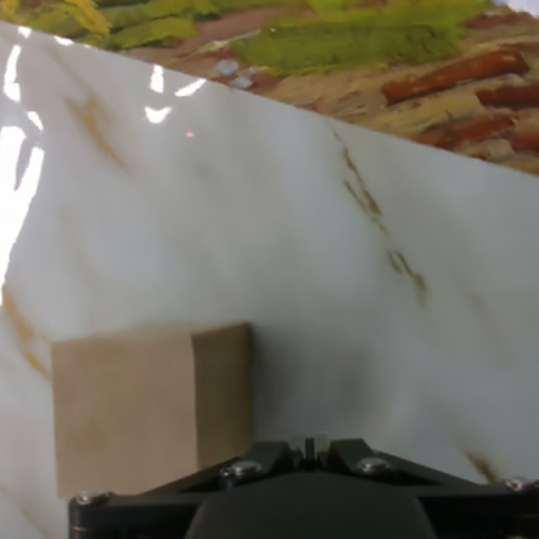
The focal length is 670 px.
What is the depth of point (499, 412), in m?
0.28
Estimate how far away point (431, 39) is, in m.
0.29
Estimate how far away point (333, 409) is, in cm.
29.5
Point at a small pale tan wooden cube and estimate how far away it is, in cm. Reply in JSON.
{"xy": [148, 407], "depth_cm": 25.5}
